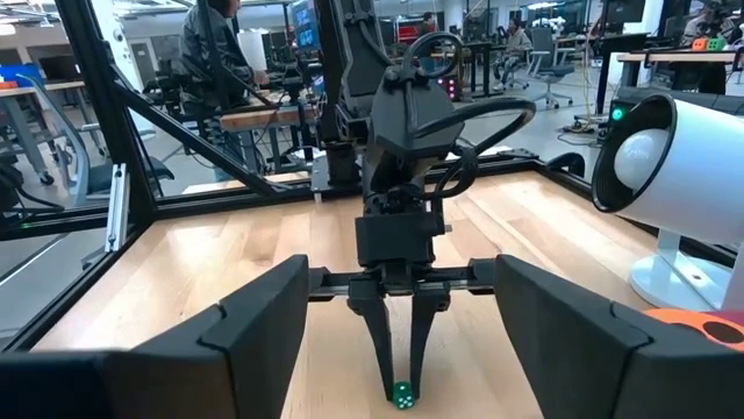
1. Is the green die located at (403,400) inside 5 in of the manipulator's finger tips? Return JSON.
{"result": false}
